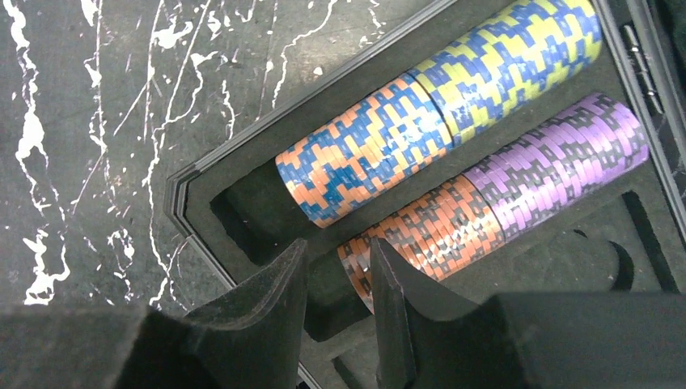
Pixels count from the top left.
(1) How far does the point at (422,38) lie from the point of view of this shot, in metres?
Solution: Approx. 0.144 metres.
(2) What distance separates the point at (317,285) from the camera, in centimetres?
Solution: Approx. 19.7 centimetres.
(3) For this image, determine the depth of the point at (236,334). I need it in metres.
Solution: Approx. 0.057 metres.
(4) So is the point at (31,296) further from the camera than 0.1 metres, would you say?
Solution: Yep.
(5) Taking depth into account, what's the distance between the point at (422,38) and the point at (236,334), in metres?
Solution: Approx. 0.133 metres.
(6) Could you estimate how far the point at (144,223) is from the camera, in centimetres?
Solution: Approx. 21.6 centimetres.
